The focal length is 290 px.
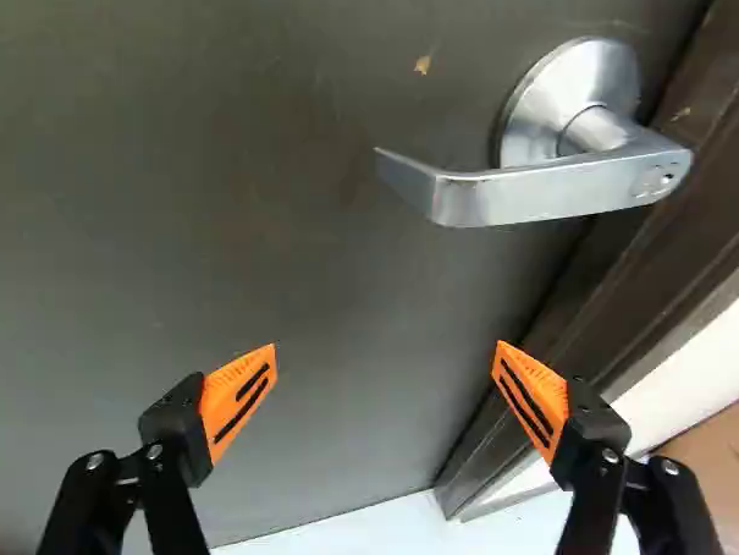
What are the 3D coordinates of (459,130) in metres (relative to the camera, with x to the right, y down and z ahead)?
(0.050, -0.082, 0.163)

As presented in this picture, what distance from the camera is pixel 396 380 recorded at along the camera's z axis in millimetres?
350

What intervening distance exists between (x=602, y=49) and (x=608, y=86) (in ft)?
0.06

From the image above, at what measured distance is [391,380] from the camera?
1.139ft

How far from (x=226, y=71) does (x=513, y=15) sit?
131 mm

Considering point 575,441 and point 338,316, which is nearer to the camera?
point 575,441

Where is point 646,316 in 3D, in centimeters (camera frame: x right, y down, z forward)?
(20.4, 2.8, 20.5)

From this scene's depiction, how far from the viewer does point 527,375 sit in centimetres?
14.0

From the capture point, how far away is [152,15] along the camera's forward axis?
0.11 m

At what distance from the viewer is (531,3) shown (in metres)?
0.13

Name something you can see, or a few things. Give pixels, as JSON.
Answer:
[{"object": "door handle", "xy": [551, 194]}]

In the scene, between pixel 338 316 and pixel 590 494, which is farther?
pixel 338 316

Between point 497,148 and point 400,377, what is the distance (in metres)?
0.26

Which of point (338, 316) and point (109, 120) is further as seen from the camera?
point (338, 316)

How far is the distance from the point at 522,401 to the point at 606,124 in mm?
146

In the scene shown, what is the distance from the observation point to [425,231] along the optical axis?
207 millimetres

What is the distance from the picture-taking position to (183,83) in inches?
5.01

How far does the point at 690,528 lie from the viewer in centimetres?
7.4
